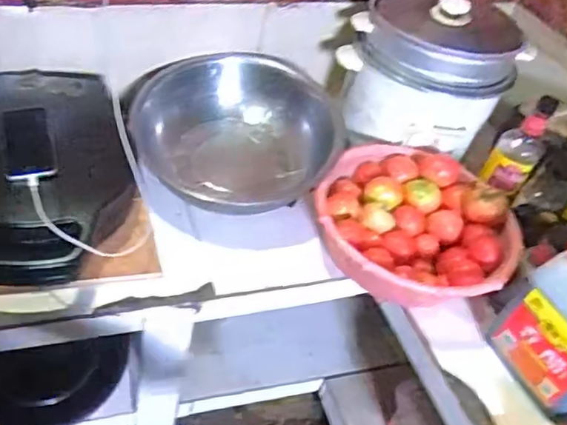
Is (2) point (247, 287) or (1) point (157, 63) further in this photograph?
(1) point (157, 63)

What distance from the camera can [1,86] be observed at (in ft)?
3.117

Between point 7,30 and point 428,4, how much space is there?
76.2 cm

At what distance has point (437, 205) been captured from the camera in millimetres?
1056

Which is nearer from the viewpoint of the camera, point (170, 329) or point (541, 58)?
point (170, 329)

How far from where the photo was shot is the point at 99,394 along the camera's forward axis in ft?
3.428

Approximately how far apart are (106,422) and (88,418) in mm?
82

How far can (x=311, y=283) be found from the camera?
3.236 ft

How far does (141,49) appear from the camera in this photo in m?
1.071

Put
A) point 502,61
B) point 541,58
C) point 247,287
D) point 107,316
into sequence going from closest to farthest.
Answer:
point 107,316, point 247,287, point 502,61, point 541,58

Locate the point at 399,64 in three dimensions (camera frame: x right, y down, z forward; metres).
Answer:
(0.202, -0.268, 1.078)

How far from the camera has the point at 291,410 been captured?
1536 millimetres

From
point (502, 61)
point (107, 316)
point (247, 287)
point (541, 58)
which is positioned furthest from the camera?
point (541, 58)

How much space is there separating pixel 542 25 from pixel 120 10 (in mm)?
876

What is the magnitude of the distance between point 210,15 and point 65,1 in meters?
0.272

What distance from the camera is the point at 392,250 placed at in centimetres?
97.4

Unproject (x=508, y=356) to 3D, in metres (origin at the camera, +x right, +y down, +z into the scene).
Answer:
(0.324, 0.211, 0.924)

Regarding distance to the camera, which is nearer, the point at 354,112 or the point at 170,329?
the point at 170,329

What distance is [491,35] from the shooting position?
42.81 inches

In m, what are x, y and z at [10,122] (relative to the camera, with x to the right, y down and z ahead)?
(-0.459, -0.151, 0.917)

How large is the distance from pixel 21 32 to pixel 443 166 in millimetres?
780

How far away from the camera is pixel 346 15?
1180mm

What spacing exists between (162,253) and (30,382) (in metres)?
0.362
